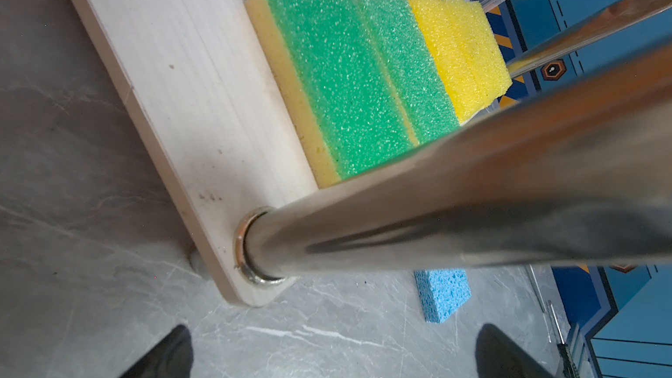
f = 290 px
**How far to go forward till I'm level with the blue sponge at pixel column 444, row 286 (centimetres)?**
15.5 centimetres.

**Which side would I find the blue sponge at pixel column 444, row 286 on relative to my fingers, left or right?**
Right.

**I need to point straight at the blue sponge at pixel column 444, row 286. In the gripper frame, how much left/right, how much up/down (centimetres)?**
Right 11.2 centimetres, down 13.9 centimetres.

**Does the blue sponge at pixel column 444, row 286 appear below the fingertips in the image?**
No.

